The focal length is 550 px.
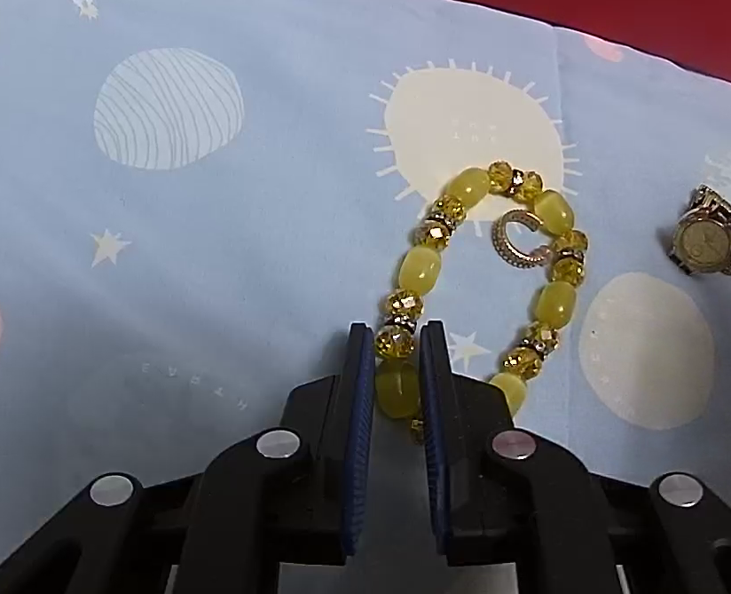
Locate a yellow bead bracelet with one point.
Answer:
(486, 279)

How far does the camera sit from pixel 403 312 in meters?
0.133

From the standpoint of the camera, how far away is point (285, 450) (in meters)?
0.083

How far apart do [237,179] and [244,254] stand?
22 mm

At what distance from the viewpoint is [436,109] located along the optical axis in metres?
0.163

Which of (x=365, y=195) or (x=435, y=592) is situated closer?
(x=435, y=592)

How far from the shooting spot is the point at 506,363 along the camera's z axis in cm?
13.3

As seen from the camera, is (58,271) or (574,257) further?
(574,257)

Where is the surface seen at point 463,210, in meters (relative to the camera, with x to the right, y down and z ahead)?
(0.027, -0.024, 0.148)

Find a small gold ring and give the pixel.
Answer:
[522,233]

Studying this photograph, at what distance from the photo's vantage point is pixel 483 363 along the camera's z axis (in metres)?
0.133

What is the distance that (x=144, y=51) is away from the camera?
0.152 metres

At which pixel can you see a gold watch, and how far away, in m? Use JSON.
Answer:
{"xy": [707, 238], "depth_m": 0.147}

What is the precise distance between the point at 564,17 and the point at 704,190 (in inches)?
3.55

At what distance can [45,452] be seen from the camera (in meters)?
0.106

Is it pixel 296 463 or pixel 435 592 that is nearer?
pixel 296 463

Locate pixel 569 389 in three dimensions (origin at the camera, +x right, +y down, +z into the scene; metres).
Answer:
(0.052, 0.025, 0.134)

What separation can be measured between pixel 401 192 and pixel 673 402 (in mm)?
100

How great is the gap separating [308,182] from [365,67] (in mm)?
50

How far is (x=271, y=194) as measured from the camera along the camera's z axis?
141 millimetres
